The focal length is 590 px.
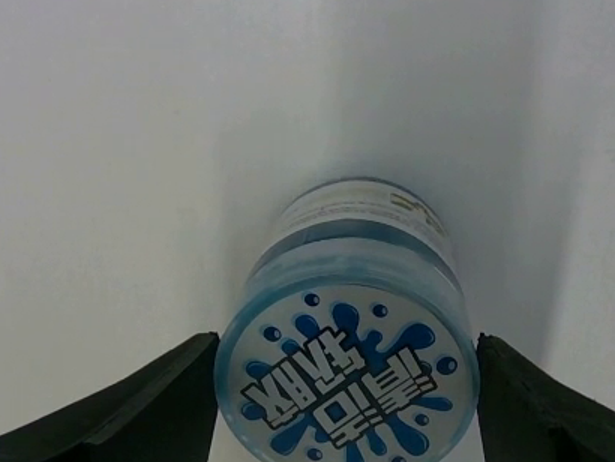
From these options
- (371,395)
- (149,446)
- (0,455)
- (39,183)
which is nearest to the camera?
(0,455)

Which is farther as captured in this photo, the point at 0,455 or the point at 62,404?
the point at 62,404

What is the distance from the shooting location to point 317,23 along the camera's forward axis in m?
0.181

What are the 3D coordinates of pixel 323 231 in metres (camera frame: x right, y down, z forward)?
(0.004, 0.000, 0.146)

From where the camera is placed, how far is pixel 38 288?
0.229 metres

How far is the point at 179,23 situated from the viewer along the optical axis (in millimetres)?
186

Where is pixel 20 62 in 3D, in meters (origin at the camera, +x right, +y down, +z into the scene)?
(-0.088, -0.052, 0.196)

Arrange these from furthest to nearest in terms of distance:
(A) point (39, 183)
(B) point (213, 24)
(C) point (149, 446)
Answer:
(A) point (39, 183) > (B) point (213, 24) > (C) point (149, 446)

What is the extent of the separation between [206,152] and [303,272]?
0.279ft

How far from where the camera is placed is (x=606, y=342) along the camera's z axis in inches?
8.30

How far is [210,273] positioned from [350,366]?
97 millimetres

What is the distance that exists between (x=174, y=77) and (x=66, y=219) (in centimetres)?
6.6

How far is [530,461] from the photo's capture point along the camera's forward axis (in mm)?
91

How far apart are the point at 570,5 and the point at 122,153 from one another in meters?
0.148

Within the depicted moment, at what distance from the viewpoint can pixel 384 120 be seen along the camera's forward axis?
190 millimetres

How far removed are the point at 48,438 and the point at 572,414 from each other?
3.07 inches

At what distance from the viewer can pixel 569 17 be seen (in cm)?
17.1

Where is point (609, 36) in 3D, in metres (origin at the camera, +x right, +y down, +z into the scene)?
(0.090, -0.058, 0.171)

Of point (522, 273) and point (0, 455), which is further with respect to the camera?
point (522, 273)

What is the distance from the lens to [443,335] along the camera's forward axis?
12.7 cm

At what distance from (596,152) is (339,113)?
8.4 centimetres

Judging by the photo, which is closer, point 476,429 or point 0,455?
point 0,455

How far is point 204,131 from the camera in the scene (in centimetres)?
19.8
